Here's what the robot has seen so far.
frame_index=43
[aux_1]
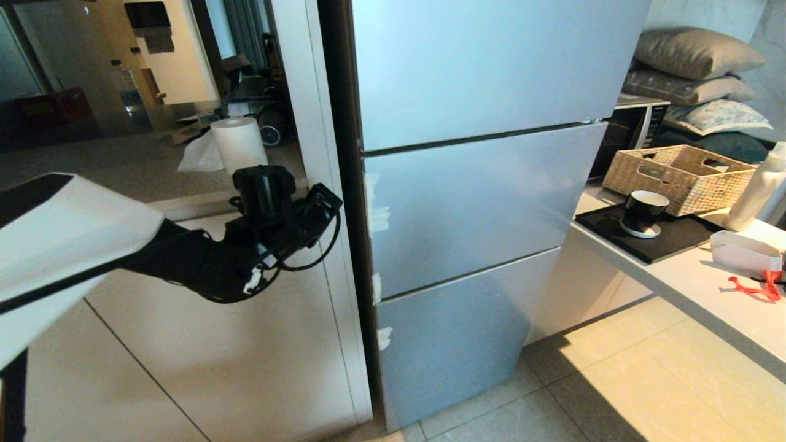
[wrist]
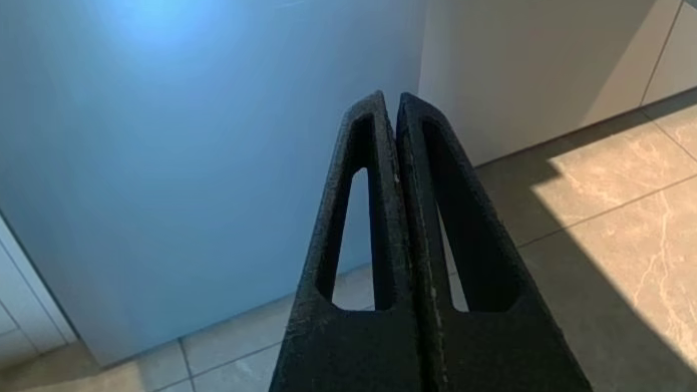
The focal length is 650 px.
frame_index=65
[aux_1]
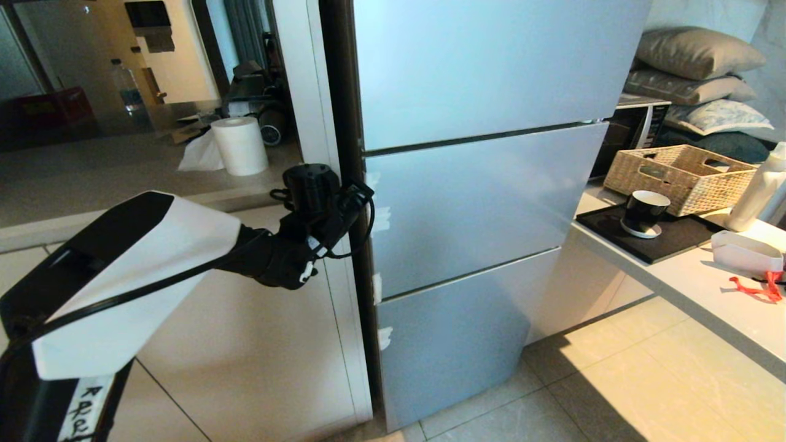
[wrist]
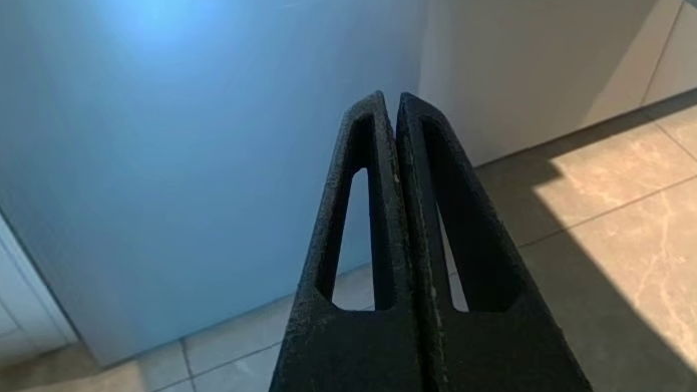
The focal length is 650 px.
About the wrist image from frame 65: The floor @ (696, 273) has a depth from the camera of 131.0 centimeters.
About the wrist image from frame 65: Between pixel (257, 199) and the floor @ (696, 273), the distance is 87.1 centimeters.
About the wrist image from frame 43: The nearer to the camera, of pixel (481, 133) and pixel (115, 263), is pixel (115, 263).
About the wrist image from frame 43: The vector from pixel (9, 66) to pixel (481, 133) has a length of 85.4 centimeters.
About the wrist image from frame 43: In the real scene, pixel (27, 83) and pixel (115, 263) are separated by 35.7 centimeters, point to point.
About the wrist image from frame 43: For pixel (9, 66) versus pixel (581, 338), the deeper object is pixel (581, 338).
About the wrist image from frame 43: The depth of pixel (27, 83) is 73.1 centimeters.
